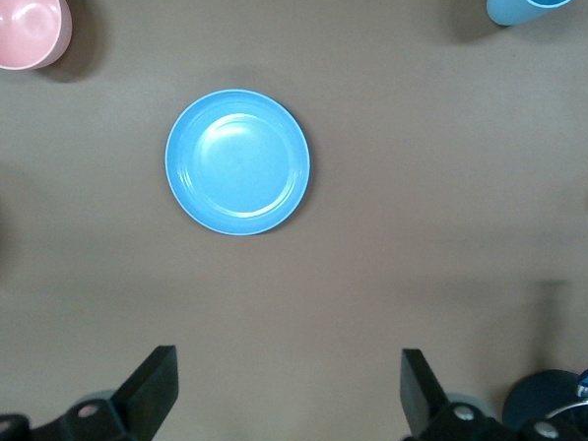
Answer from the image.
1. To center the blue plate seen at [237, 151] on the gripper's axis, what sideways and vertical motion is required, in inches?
3.9 inches left, 4.4 inches up
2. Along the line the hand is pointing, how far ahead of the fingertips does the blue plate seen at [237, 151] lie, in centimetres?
39.2 centimetres
